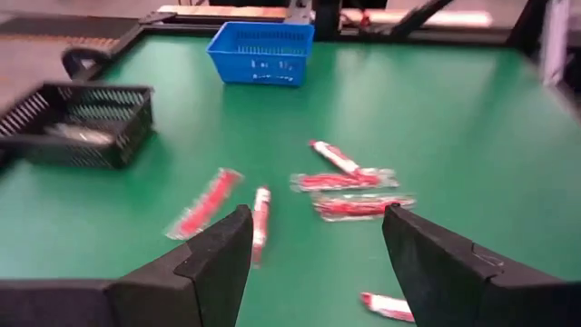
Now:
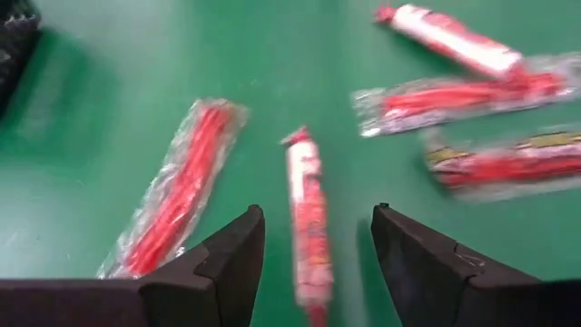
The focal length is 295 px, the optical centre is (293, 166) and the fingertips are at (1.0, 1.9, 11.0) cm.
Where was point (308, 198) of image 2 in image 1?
[261, 209]
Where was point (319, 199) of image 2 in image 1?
[266, 210]
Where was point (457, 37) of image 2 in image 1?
[337, 156]
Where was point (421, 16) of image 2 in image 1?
[325, 146]
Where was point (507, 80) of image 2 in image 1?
[354, 175]
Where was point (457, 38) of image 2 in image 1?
[337, 156]
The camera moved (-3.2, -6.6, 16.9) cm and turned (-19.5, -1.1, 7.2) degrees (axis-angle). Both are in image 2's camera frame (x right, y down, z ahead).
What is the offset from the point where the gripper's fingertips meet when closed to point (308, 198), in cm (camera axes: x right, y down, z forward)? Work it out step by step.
In image 1: (261, 209)
Lens distortion: small
Without the rotation = (261, 209) rotated by (19.5, 1.1, -7.2) degrees = (266, 111)
Parallax in y = 111 - 198 = -87 px
Pixels from centre = 111 - 166 = -55 px
Depth = (focal length × move down - pixels from centre × move ahead) / parallax = (295 × (-6.6) - (-55) × 16.9) / (-87) = (-1947 - (-929.5)) / (-87) = -1017.5 / (-87) = 11.7 cm
Right of the camera = (x - centre x) × depth / focal length = (308 - 293) × 11.7 / 295 = 0.6 cm
Down from the camera = (y - centre y) × depth / focal length = (198 - 166) × 11.7 / 295 = 1.3 cm
Offset = (right, down, depth) - fingertips = (0.6, 1.3, 11.7) - (1.0, 1.9, 11.0) = (-0.4, -0.6, 0.7) cm
Would the fingertips close on that exact spot? maybe
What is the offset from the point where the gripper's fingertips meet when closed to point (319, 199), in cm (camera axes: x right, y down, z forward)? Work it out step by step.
In image 1: (266, 210)
Lens distortion: small
Without the rotation = (266, 210) rotated by (19.5, 1.1, -7.2) degrees = (271, 112)
Parallax in y = 112 - 199 = -87 px
Pixels from centre = 112 - 166 = -54 px
Depth = (focal length × move down - pixels from centre × move ahead) / parallax = (295 × (-6.6) - (-54) × 16.9) / (-87) = (-1947 - (-912.6)) / (-87) = -1034.4 / (-87) = 11.9 cm
Right of the camera = (x - centre x) × depth / focal length = (319 - 293) × 11.9 / 295 = 1.0 cm
Down from the camera = (y - centre y) × depth / focal length = (199 - 166) × 11.9 / 295 = 1.3 cm
Offset = (right, down, depth) - fingertips = (1.0, 1.3, 11.9) - (1.0, 1.9, 11.0) = (0.0, -0.6, 0.9) cm
Would the fingertips close on that exact spot? maybe
